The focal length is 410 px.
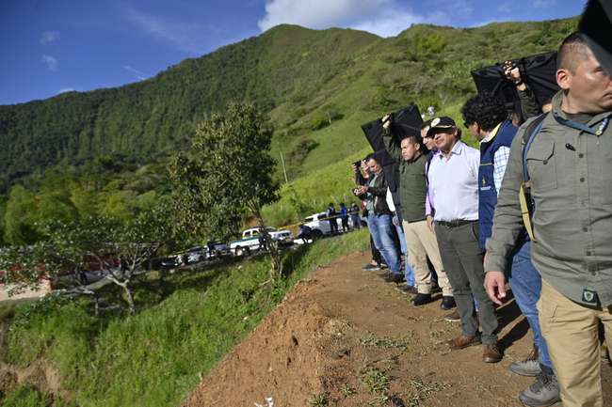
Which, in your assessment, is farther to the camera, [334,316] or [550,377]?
[334,316]

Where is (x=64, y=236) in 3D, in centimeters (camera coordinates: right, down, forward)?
(-861, 118, 1477)

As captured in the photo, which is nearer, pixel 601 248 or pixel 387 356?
pixel 601 248

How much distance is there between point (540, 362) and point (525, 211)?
4.10 feet

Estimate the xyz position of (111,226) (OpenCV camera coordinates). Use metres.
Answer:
(-7.59, 0.88, 16.16)

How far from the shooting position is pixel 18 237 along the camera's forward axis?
30203 millimetres

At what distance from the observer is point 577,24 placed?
1.56 meters

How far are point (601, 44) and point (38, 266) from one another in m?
17.8

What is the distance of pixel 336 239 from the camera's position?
48.6 ft

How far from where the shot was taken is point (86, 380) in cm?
1444

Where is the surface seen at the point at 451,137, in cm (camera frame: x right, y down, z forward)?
(122, -55, 347)

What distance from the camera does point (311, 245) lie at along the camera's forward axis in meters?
15.2

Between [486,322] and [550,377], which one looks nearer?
[550,377]

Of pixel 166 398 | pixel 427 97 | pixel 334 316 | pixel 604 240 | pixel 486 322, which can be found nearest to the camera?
pixel 604 240

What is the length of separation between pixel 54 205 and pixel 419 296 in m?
37.6

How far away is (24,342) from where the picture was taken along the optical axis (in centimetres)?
1598

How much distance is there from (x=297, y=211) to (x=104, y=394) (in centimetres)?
1528

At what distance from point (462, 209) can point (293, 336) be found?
323cm

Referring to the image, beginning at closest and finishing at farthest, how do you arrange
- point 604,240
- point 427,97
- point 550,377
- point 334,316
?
point 604,240
point 550,377
point 334,316
point 427,97

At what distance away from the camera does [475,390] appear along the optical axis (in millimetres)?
3008

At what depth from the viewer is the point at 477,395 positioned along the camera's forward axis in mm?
2941

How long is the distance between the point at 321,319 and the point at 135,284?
1483 centimetres

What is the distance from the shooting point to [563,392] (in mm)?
1912
